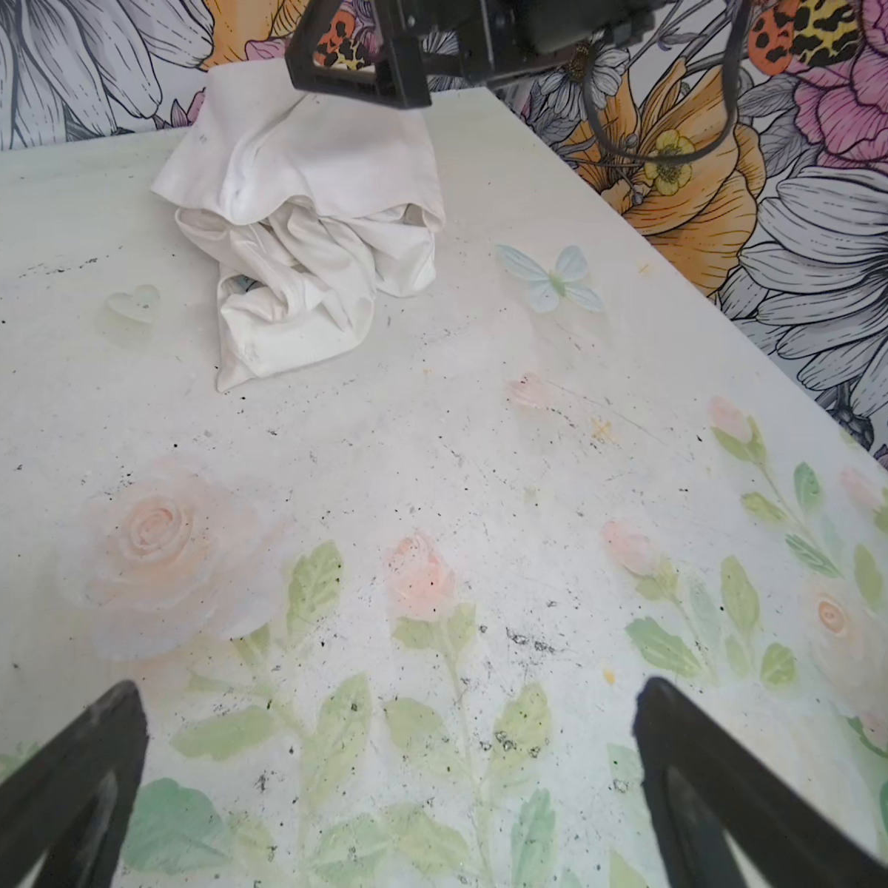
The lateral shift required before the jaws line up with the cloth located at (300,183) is 6 cm to the left.
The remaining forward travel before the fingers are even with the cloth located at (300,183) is 29 cm.
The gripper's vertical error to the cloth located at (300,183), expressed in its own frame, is 8 cm up.
